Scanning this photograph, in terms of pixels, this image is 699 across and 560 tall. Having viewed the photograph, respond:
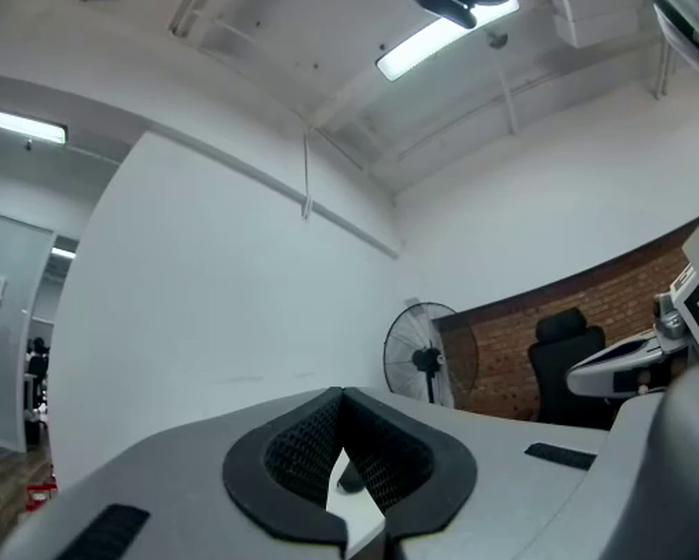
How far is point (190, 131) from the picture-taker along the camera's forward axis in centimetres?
79.4

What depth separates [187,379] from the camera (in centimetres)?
56.1

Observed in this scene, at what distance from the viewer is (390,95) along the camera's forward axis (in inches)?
66.47

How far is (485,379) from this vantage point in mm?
1700

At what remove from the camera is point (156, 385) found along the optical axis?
473 mm

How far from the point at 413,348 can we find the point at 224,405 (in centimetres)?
116.8

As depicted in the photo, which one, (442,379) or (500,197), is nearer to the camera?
(442,379)

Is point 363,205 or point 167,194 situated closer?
point 167,194

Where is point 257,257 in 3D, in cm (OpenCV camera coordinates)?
(-45.4, -11.2, 97.4)

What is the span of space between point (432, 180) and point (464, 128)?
723 millimetres

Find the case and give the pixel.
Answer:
[350,482]

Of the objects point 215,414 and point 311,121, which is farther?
point 311,121

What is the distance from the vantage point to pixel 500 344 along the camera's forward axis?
169.6 centimetres

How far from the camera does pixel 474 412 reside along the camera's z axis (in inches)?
65.67

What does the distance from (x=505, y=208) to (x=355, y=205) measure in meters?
1.50

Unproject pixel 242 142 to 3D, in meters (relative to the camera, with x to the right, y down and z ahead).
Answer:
(-0.649, -0.864, 1.066)

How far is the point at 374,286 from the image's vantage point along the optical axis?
5.738 ft

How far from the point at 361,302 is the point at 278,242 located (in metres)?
0.73
